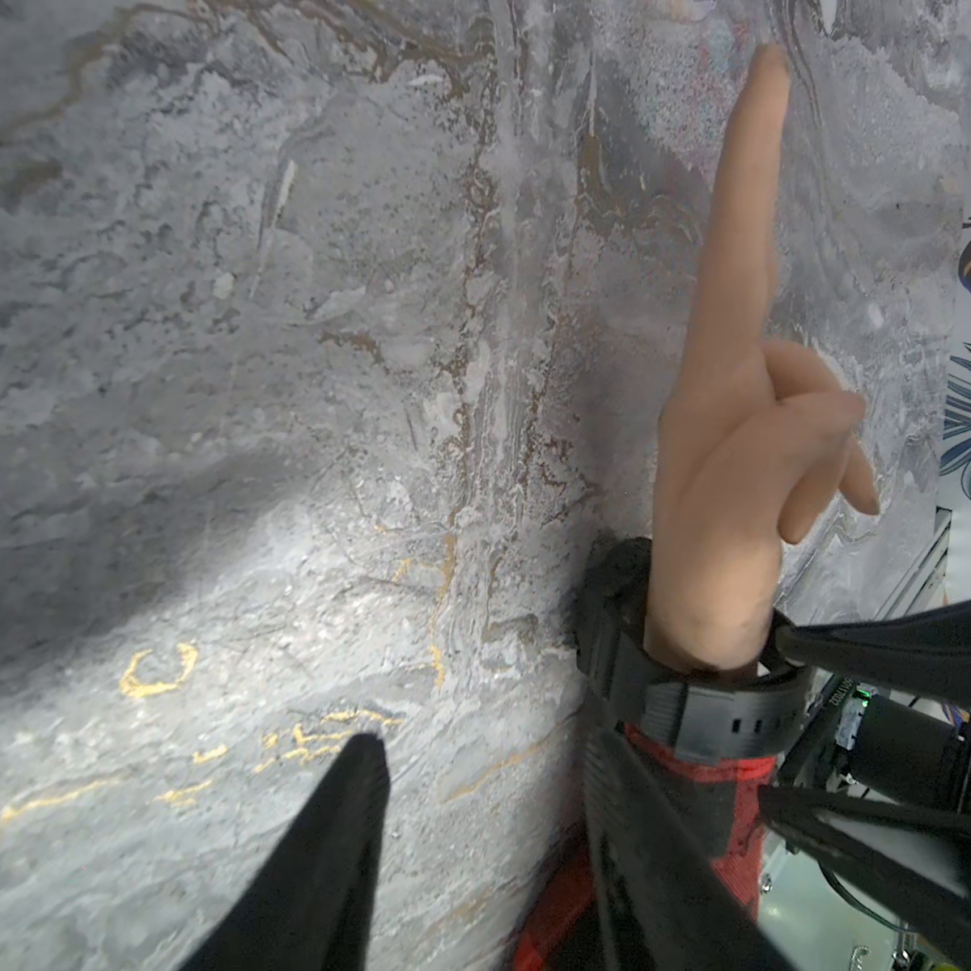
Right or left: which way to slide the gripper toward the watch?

Hmm, right.

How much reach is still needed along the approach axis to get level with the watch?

Something like 56 millimetres.

